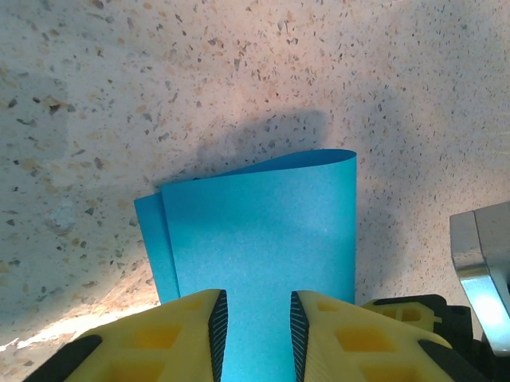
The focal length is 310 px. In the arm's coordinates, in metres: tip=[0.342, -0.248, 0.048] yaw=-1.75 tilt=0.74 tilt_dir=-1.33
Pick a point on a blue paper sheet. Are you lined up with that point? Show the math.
Blue paper sheet: at (263, 231)
Spot straight below the gripper: (204, 267)
Gap right in the picture ≈ 0.022 m
Gap up in the picture ≈ 0.012 m
Picture right, in the arm's axes = (cos(yaw), sin(yaw)) = (cos(-1.75), sin(-1.75)) = (-0.178, -0.984)
Picture up, in the arm's axes = (-sin(yaw), cos(yaw)) = (0.984, -0.178)
Move = gap right · picture right + gap up · picture up = 0.022 · (-0.178, -0.984) + 0.012 · (0.984, -0.178) = (0.008, -0.024) m
Goal = tip + move = (0.342, -0.248) + (0.008, -0.024) = (0.350, -0.272) m
Distance to move = √(0.008² + (-0.024)²) = 0.025 m
Lined up (within 0.02 m)? 0.025 ≥ 0.02, so no
